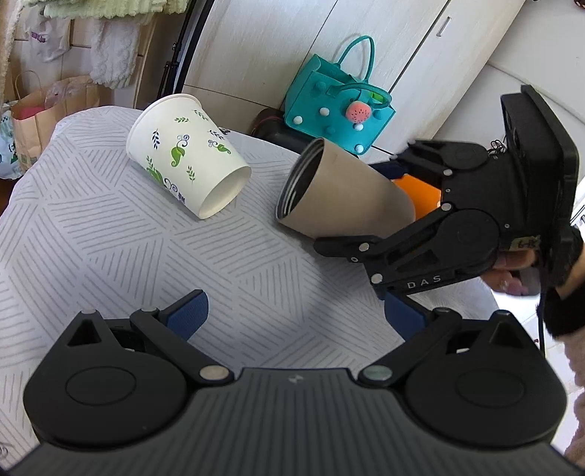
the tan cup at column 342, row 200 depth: 19 cm.
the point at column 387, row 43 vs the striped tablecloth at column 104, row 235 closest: The striped tablecloth at column 104, row 235.
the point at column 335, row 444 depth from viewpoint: 4 cm.
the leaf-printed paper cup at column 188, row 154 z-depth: 17 cm.
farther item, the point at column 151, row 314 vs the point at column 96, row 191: The point at column 96, row 191.
